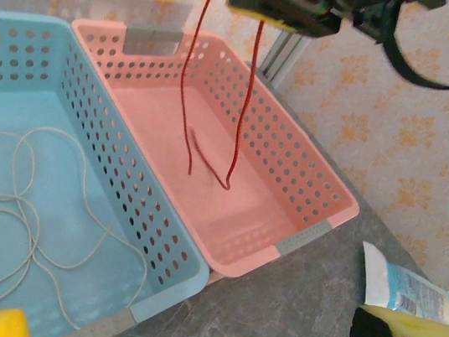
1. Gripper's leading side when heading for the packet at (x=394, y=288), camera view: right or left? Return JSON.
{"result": "right"}
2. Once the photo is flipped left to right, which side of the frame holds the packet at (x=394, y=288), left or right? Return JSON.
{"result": "left"}
